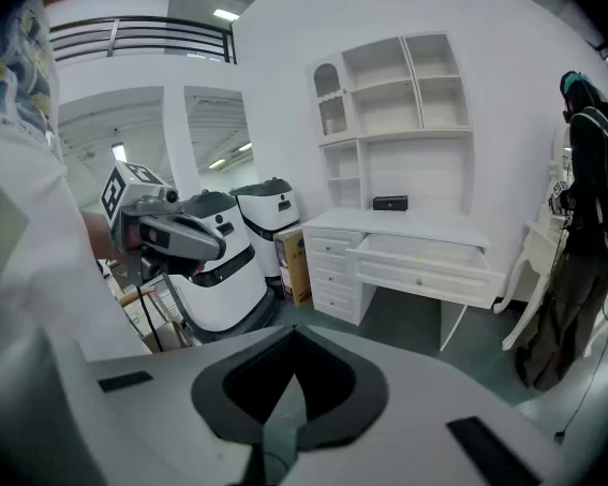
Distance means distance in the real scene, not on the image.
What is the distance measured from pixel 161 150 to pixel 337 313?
476.8cm

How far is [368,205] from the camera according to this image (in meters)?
1.156

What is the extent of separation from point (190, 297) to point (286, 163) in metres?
1.508

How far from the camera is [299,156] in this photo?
1.491 m

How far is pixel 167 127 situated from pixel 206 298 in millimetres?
1632

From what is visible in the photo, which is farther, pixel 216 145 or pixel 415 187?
pixel 216 145

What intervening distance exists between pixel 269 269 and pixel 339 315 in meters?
0.698

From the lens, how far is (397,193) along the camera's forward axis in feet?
3.582

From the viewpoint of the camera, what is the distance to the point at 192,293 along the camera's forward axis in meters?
0.788

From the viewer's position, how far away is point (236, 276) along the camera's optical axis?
0.939 metres

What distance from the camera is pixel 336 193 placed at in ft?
4.253

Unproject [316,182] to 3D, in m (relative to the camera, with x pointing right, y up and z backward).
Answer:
(0.125, 0.577, -1.503)

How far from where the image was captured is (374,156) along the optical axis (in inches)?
42.67

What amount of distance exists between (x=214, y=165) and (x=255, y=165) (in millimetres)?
4156

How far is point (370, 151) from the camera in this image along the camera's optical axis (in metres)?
1.089

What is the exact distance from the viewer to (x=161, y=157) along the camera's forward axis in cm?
303.6

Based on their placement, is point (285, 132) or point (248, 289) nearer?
point (248, 289)

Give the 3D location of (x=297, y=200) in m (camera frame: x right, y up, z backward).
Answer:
(-0.068, 0.467, -1.726)

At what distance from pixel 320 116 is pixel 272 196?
69.6 cm

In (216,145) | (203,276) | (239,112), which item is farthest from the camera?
(216,145)

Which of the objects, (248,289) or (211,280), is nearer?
(211,280)

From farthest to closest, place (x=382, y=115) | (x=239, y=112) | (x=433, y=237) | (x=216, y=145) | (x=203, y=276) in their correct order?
(x=216, y=145) > (x=239, y=112) > (x=382, y=115) > (x=203, y=276) > (x=433, y=237)

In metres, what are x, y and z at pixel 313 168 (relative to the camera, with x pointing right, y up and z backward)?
(0.094, 0.703, -1.463)
